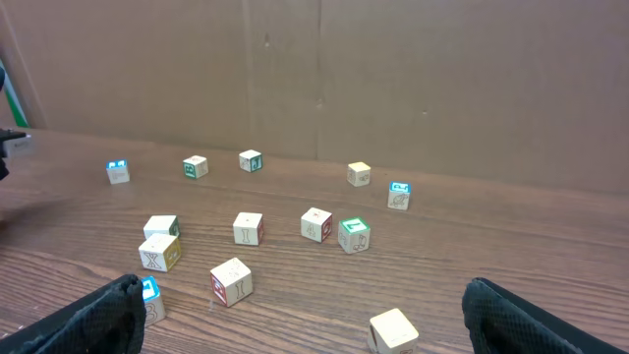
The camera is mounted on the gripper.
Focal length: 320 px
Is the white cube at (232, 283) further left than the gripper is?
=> Yes
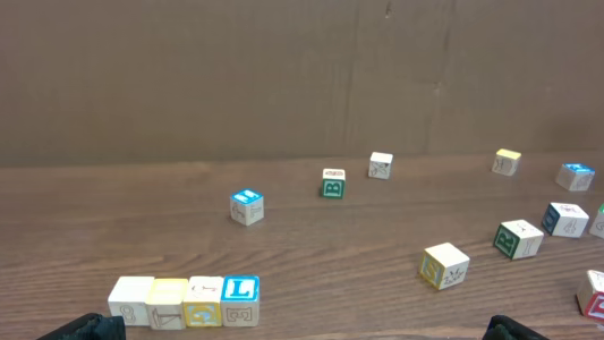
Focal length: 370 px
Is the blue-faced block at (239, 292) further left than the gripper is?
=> Yes
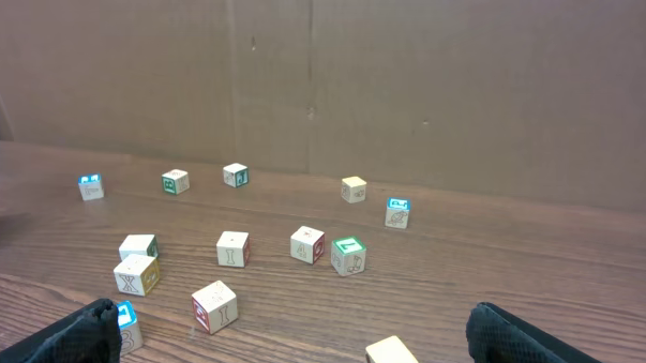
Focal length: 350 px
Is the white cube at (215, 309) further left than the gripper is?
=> Yes
